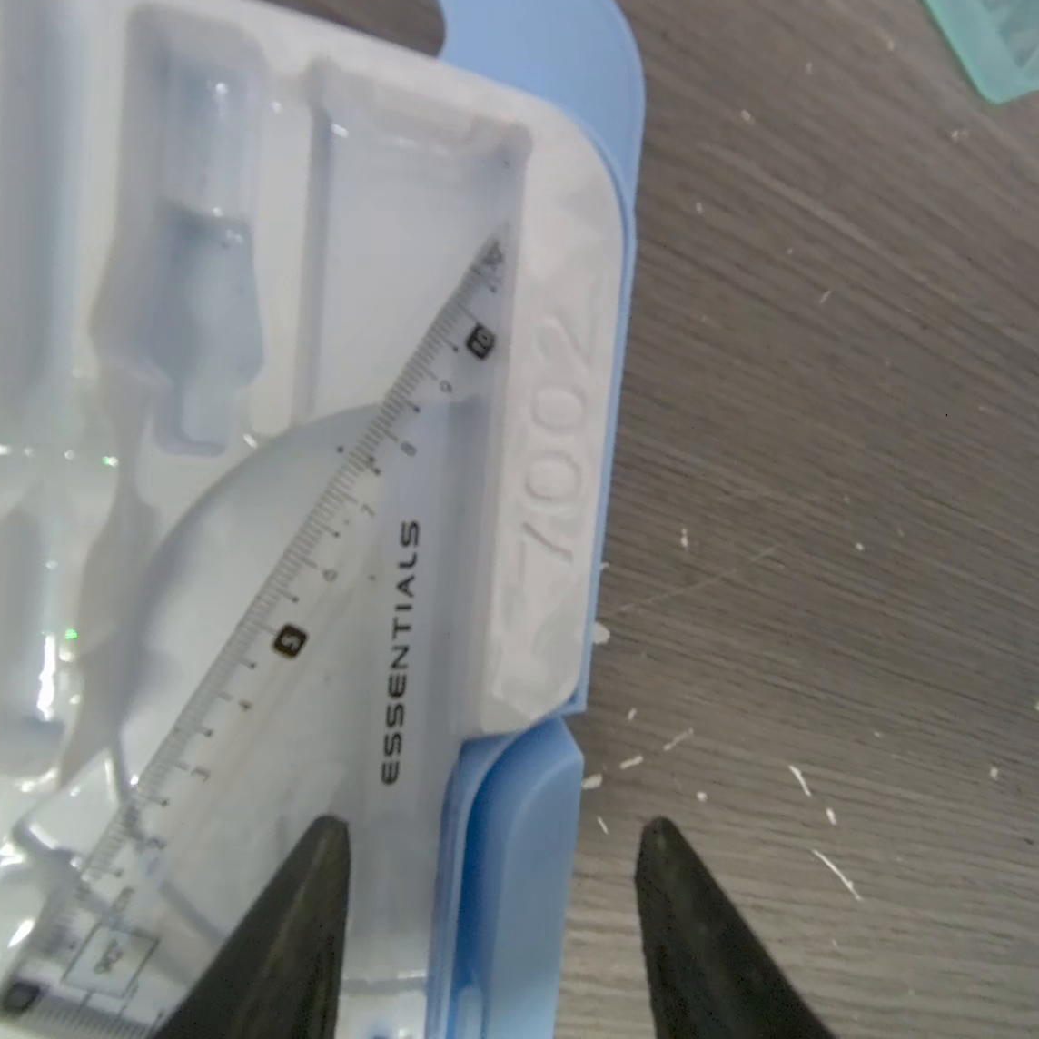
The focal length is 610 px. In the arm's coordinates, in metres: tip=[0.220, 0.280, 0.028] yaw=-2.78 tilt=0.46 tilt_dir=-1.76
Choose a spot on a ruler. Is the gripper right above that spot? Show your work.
Ruler: at (112, 957)
Where the gripper would land: (519, 847)
Offset right in the image ≈ -0.056 m
Offset up in the image ≈ -0.008 m
Image right, in the arm's axes = (cos(yaw), sin(yaw)) = (cos(-2.78), sin(-2.78)) = (-0.935, -0.354)
Image up, in the arm's axes = (-sin(yaw), cos(yaw)) = (0.354, -0.935)
Move = offset right × image right + offset up × image up = -0.056 × (-0.935, -0.354) + (-0.008) × (0.354, -0.935) = (0.050, 0.027) m
Target = tip + move = (0.220, 0.280) + (0.050, 0.027) = (0.270, 0.307) m
Length of the move = √(0.050² + 0.027²) = 0.057 m
Lined up (within 0.02 m)? 0.057 ≥ 0.02, so no
